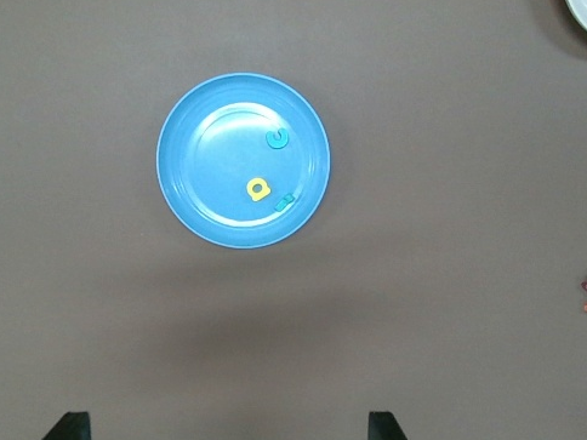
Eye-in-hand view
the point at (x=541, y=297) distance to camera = 62.1cm
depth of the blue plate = 55.2cm
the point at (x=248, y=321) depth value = 59.1cm
